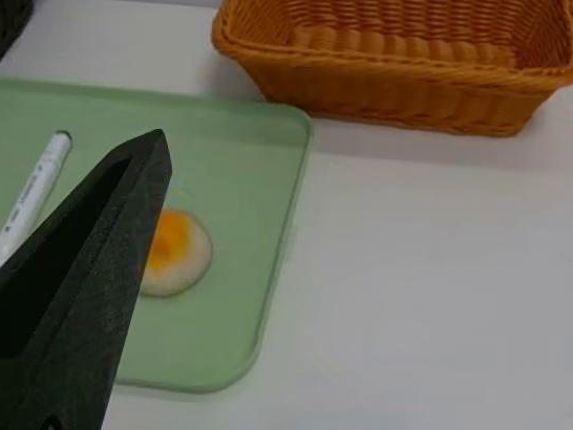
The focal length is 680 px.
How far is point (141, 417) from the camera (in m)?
0.391
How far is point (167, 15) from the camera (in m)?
0.697
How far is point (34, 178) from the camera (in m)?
0.498
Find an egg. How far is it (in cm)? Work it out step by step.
Pixel: (178, 261)
Edges: (168, 296), (191, 215)
Size in pixels = √((191 − 168)² + (296 − 215)²) = 84 px
Physical size ≈ 5.5 cm
Depth = focal length × physical size ÷ size in pixels = 680 × 5.5 ÷ 84 = 44.5 cm
